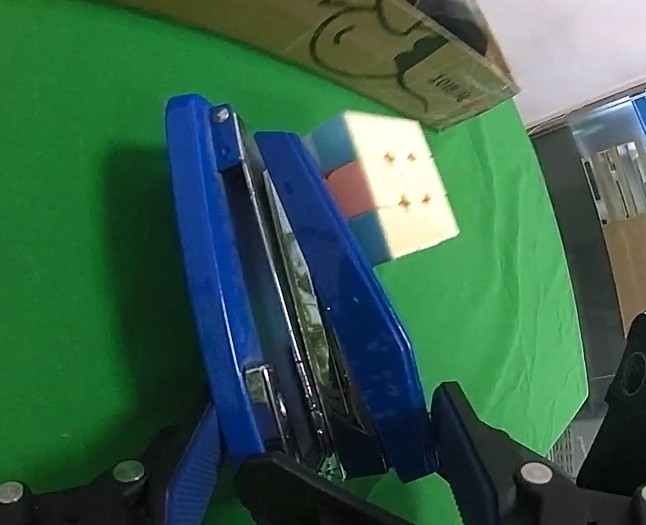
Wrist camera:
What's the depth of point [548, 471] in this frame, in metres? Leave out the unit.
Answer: 0.070
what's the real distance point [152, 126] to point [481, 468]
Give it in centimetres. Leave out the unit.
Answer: 15.1
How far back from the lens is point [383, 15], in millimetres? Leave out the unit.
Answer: 172
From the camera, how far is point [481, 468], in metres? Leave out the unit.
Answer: 0.078
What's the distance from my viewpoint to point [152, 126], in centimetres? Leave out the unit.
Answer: 14.6
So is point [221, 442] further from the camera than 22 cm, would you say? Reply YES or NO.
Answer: NO
